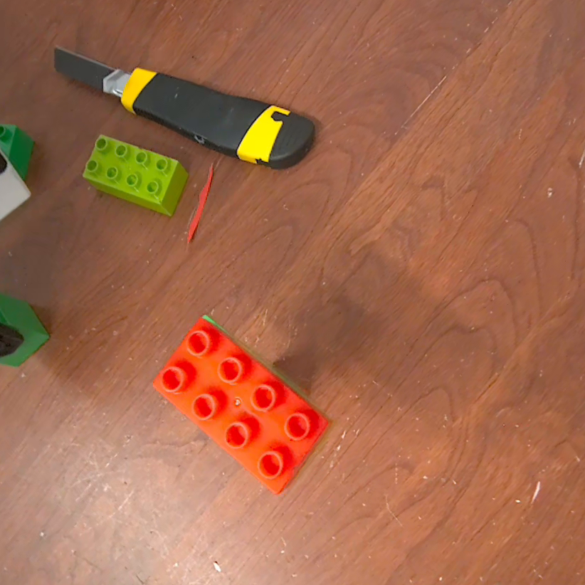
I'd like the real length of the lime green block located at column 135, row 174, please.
Based on the photo, the length of the lime green block located at column 135, row 174 is estimated at 0.066 m.
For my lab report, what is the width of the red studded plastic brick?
The physical width of the red studded plastic brick comes out to 0.032 m.
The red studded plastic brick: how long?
Taking its longest dimension, the red studded plastic brick measures about 0.062 m.
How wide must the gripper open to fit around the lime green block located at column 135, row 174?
Side to side, the width of the lime green block located at column 135, row 174 is about 0.034 m.
